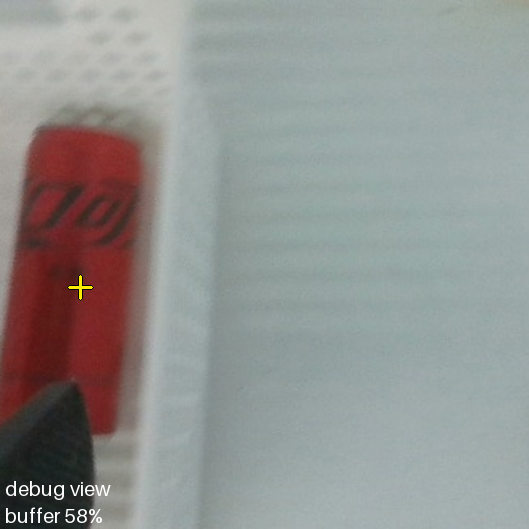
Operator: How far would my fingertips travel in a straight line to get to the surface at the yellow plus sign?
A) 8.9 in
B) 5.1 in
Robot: A) 8.9 in
